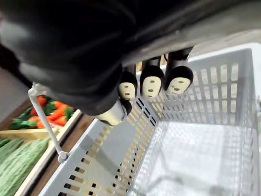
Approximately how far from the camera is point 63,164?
7.40 inches

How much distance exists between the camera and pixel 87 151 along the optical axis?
22.1 cm

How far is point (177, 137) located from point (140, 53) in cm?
31.9

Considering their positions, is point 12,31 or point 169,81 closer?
point 12,31

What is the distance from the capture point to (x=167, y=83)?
0.11 metres

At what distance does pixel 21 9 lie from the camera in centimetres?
3.7

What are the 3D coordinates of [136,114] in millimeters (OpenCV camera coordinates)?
(25, 30, 324)

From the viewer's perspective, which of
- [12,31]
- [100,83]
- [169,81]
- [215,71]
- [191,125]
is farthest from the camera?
[191,125]

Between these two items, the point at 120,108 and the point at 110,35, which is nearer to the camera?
the point at 110,35

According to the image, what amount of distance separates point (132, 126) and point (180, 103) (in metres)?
0.13

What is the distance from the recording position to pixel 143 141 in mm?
344

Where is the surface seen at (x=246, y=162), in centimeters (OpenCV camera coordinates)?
(20.1, 10.1, 20.3)

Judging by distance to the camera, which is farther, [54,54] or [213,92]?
[213,92]

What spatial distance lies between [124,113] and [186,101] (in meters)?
0.23

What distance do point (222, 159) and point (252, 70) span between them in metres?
0.20

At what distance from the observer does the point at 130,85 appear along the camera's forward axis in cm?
9.5

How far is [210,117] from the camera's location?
0.29m

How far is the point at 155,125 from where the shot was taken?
38.4 centimetres

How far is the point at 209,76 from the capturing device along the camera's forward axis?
217 millimetres

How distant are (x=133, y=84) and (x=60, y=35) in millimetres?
59

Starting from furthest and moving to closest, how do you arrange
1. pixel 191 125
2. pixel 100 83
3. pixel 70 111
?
pixel 70 111 > pixel 191 125 > pixel 100 83

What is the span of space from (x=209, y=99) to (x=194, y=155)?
0.13m

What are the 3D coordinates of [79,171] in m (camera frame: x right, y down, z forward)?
(-0.082, 0.118, 0.211)
